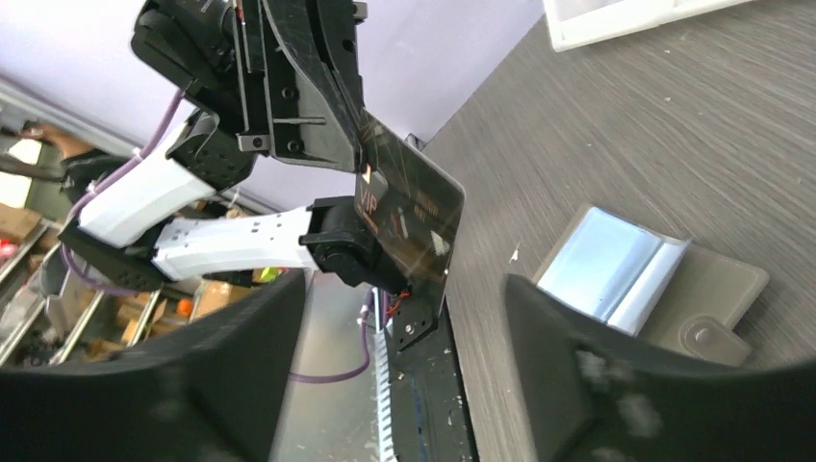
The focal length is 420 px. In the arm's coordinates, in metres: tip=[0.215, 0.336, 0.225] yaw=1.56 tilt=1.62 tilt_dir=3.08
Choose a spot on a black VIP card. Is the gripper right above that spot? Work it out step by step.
Black VIP card: at (409, 197)
Going straight down, the gripper lands at: (667, 420)
Error right in the image: about -0.005 m
Error up in the image: about 0.053 m
Image right, in the arm's axes = (cos(yaw), sin(yaw)) = (cos(1.56), sin(1.56)) = (0.011, 1.000)
Image up, in the arm's axes = (-sin(yaw), cos(yaw)) = (-1.000, 0.011)
Move = error right * image right + error up * image up = -0.005 * (0.011, 1.000) + 0.053 * (-1.000, 0.011) = (-0.053, -0.004) m
New position = tip + move = (0.215, 0.336) + (-0.053, -0.004) = (0.162, 0.332) m
Length of the move = sqrt((-0.053)^2 + (-0.004)^2) = 0.053 m
Lined up (within 0.02 m)? 0.053 >= 0.02, so no
